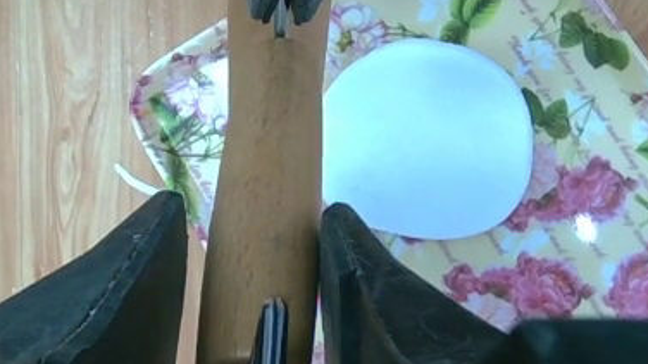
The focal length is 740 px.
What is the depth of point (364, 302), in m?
0.097
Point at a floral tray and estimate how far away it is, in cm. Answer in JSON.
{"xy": [635, 240], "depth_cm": 33.6}
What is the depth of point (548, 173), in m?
0.341
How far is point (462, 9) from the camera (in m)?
0.354
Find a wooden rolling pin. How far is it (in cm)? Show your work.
Location: (269, 182)
Edge pixels: (221, 170), (320, 178)
Span in pixels = √((320 - 221)² + (178 - 170)²) = 99 px
Actual span ≈ 2.0 cm
Distance from the camera = focal length · actual span / span in pixels = 740 · 2.0 / 99 = 14.9 cm
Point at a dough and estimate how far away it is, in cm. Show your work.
Location: (426, 121)
Edge pixels: (425, 238), (430, 40)
Span in pixels = √((430 - 425)² + (238 - 40)²) = 198 px
Actual span ≈ 9.0 cm
Distance from the camera = focal length · actual span / span in pixels = 740 · 9.0 / 198 = 33.6 cm
